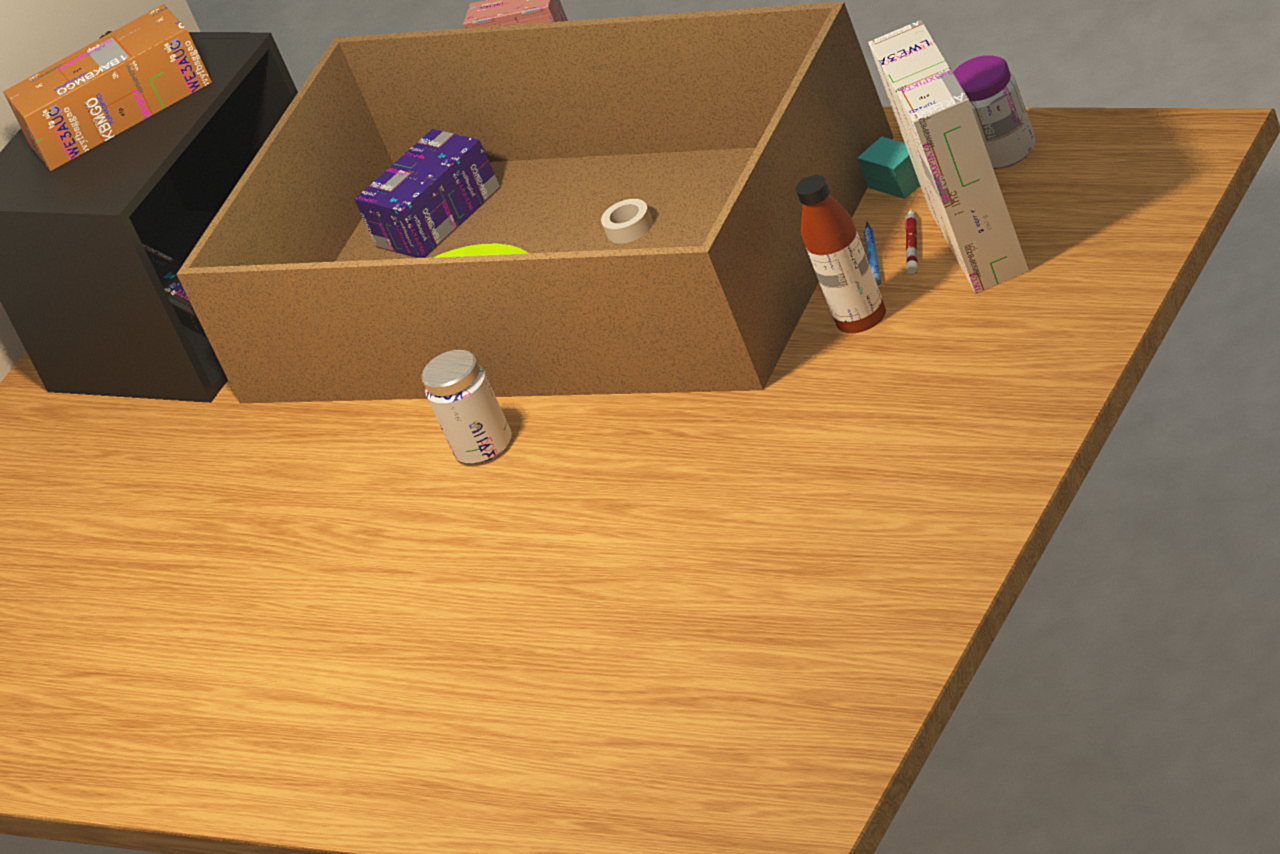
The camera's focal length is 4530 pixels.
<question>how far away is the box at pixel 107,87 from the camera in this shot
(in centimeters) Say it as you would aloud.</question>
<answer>Four hundred sixty-one centimetres</answer>
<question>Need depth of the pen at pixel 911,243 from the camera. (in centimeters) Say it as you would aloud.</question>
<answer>Four hundred forty-four centimetres</answer>
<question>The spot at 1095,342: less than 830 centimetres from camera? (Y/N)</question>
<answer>Y</answer>
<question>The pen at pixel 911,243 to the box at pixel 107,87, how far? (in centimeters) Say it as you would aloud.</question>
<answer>Eighty-four centimetres</answer>
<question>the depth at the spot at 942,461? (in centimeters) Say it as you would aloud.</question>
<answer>Four hundred seventeen centimetres</answer>
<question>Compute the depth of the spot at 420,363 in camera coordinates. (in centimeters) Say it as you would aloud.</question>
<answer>Four hundred fifty centimetres</answer>
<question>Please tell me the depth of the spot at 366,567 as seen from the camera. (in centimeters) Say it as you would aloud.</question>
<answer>Four hundred thirty-four centimetres</answer>
